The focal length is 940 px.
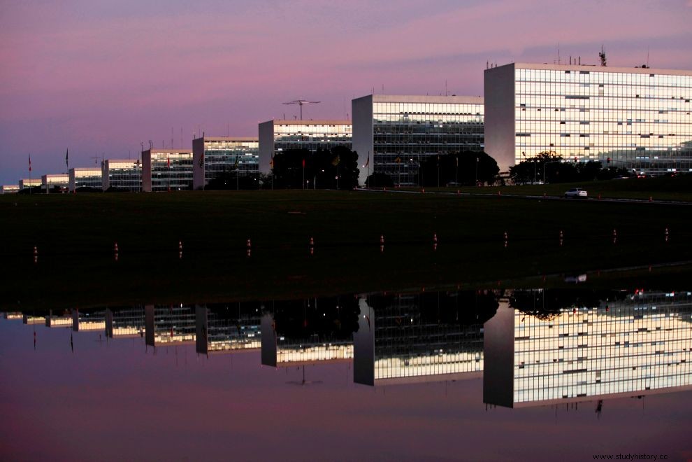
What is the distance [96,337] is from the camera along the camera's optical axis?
71.5ft

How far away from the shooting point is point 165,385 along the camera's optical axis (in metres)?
16.2

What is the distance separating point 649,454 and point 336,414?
4560 millimetres

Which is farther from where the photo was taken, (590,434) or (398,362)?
(398,362)

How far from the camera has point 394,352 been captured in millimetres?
19453

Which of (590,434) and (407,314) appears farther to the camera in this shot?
(407,314)

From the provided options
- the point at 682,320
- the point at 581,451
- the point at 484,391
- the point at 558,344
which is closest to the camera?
the point at 581,451

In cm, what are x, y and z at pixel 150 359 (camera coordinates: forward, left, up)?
(1891, 395, -259)

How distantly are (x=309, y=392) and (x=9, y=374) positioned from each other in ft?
19.4

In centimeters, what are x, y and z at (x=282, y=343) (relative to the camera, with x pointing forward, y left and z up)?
(2062, 141, -247)

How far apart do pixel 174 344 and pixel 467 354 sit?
21.3 ft

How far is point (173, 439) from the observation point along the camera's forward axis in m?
12.5

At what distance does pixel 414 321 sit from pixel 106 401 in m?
10.5

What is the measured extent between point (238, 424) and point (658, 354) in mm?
9801

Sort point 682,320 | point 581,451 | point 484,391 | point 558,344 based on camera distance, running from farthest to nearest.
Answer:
point 682,320 > point 558,344 > point 484,391 > point 581,451

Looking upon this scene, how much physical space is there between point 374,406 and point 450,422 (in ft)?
5.20

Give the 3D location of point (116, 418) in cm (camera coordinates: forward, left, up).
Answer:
(1371, 337, -274)

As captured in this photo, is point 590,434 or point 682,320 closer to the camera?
point 590,434

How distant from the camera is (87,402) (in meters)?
14.9

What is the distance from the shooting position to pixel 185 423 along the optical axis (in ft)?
43.8

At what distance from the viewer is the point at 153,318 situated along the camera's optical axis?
80.8 feet

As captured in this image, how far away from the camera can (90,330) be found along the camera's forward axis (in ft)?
75.2

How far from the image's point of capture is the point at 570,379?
54.2 ft
